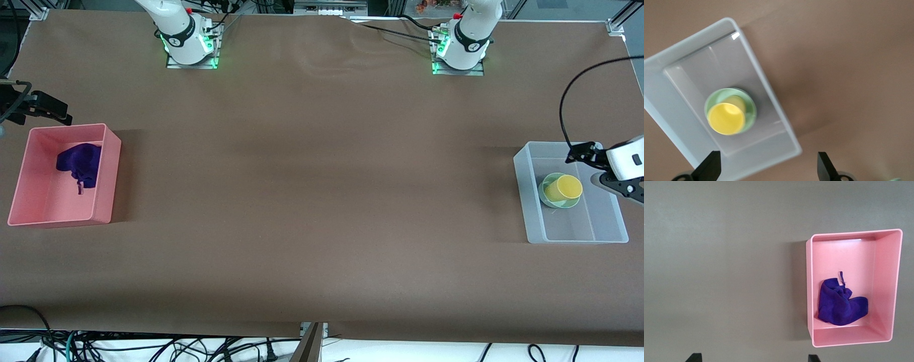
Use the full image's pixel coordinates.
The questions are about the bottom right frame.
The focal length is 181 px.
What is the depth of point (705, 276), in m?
0.576
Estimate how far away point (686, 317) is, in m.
0.606
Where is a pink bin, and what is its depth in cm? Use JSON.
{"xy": [809, 292], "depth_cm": 54.6}
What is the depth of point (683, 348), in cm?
63.3
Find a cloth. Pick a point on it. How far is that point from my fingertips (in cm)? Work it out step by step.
Where the fingertips would meet: at (757, 358), depth ≈ 16.4 cm
Cloth: at (842, 307), depth ≈ 56.1 cm
Forward = object depth - fingertip depth = 56.1 - 16.4 = 39.7 cm
Right of the fingertips ≈ 23.9 cm
Down from the fingertips ≈ -1.3 cm
Total distance = sqrt(forward^2 + right^2 + down^2) = sqrt(39.7^2 + 23.9^2 + (-1.3)^2) = 46.4 cm
